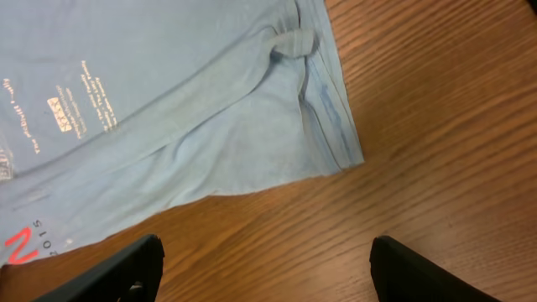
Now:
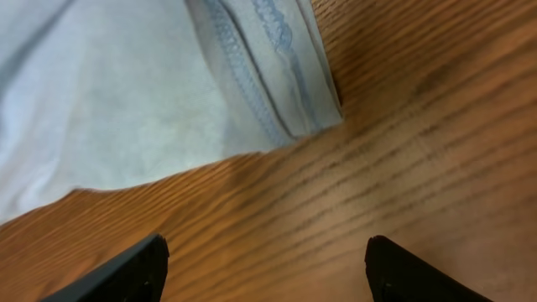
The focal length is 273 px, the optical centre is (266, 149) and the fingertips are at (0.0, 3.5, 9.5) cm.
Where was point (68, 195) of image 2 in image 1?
[198, 201]
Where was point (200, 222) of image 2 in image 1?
[272, 223]
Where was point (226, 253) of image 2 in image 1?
[285, 245]
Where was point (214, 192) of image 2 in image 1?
[284, 204]
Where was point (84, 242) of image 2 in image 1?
[192, 236]
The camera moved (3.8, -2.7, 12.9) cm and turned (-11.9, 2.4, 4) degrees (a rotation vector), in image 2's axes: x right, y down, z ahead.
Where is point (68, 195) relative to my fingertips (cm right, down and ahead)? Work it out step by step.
In image 1: (198, 201)
Lens distortion: small
With the camera's turn undone = (198, 201) rotated by (11.9, -2.4, -4) degrees = (189, 149)
Shift in x = 189 - 68 = 121 px
Pixels from centre = 189 - 266 = -77 px
Depth = (focal length * move right - pixels from centre * move ahead) / shift = (273 * 3.8 - (-77) * 12.9) / 121 = (1037.4 - (-993.3)) / 121 = 2030.7 / 121 = 16.8 cm
Right of the camera = (x - centre x) * depth / focal length = (68 - 266) * 16.8 / 273 = -12.2 cm
Down from the camera = (y - centre y) * depth / focal length = (195 - 149) * 16.8 / 273 = 2.8 cm
From the fingertips = (right, down, depth) - fingertips = (-12.2, 2.8, 16.8) - (0.0, 3.5, 9.5) = (-12.2, -0.7, 7.3) cm
Between the fingers? no
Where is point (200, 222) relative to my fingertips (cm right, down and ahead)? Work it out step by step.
In image 1: (272, 223)
Lens distortion: small
With the camera's turn undone = (272, 223) rotated by (11.9, -2.4, -4) degrees = (264, 164)
Shift in x = 264 - 200 = 64 px
Pixels from centre = 264 - 266 = -2 px
Depth = (focal length * move right - pixels from centre * move ahead) / shift = (273 * 3.8 - (-2) * 12.9) / 64 = (1037.4 - (-25.8)) / 64 = 1063.2 / 64 = 16.6 cm
Right of the camera = (x - centre x) * depth / focal length = (200 - 266) * 16.6 / 273 = -4.0 cm
Down from the camera = (y - centre y) * depth / focal length = (222 - 149) * 16.6 / 273 = 4.4 cm
From the fingertips = (right, down, depth) - fingertips = (-4.0, 4.4, 16.6) - (0.0, 3.5, 9.5) = (-4.0, 0.9, 7.1) cm
Between the fingers? no
